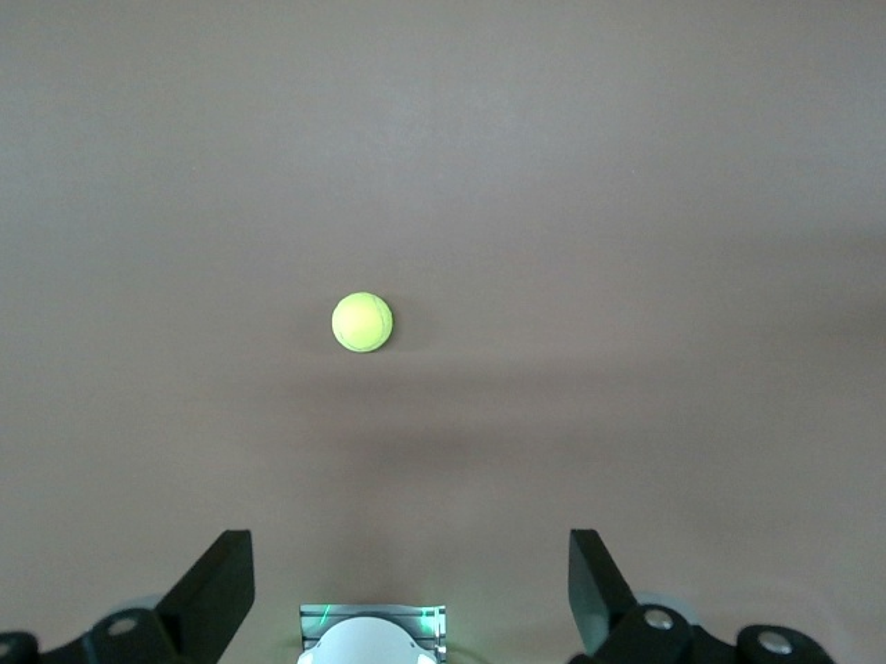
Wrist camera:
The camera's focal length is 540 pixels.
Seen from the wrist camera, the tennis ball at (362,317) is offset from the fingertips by 3.3 in left.
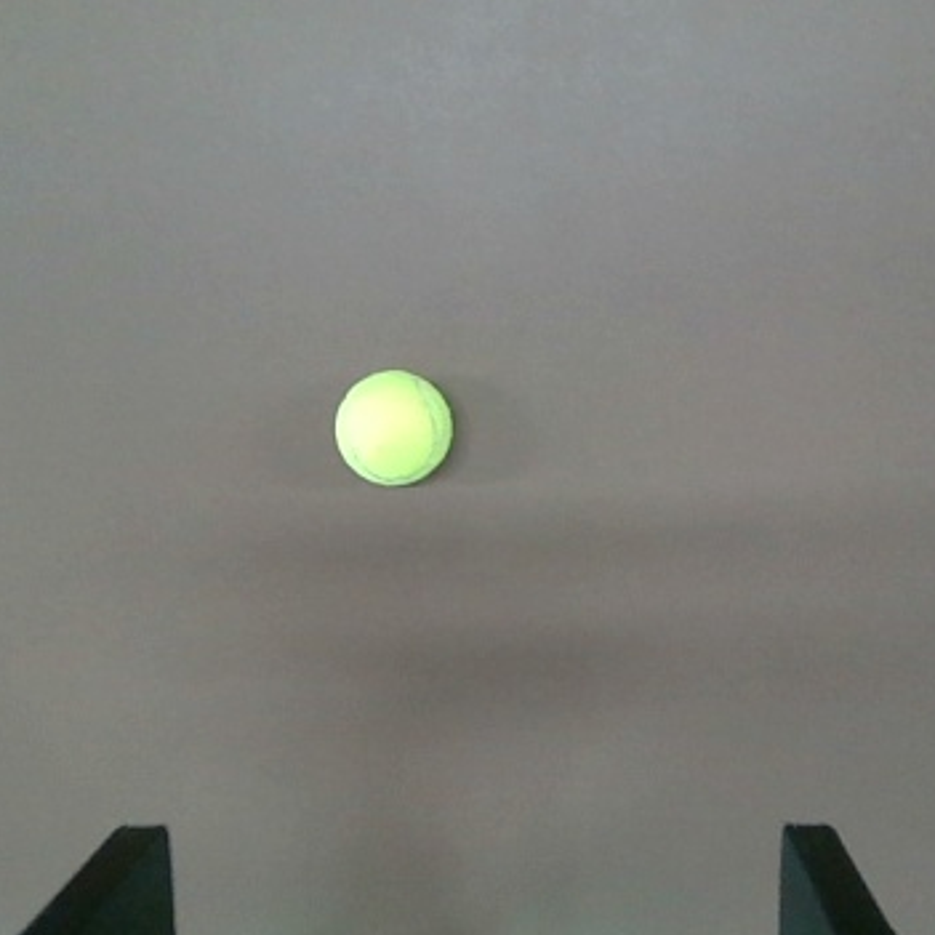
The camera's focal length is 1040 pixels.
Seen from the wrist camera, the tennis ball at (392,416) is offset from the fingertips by 3.0 in left.
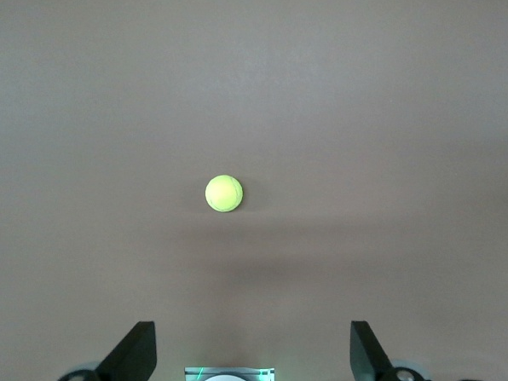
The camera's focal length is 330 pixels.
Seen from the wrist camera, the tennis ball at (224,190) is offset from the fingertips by 3.1 in left.
